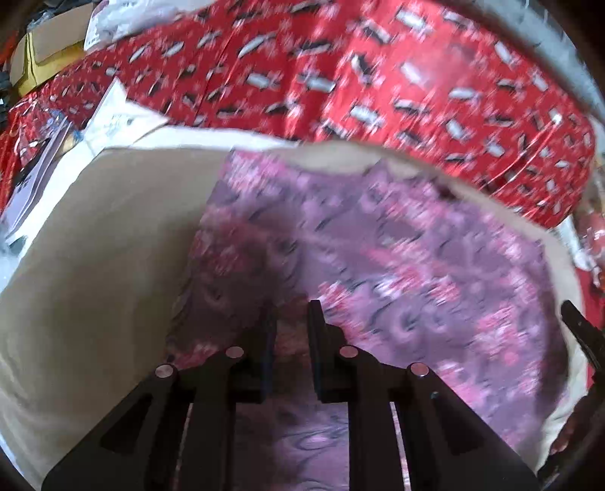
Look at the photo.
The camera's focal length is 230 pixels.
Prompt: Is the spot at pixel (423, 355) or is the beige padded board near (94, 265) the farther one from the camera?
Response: the beige padded board near (94, 265)

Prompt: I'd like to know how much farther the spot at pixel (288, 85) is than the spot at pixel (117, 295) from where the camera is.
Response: 0.136 m

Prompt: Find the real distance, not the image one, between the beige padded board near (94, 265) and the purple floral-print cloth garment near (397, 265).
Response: 0.237 m

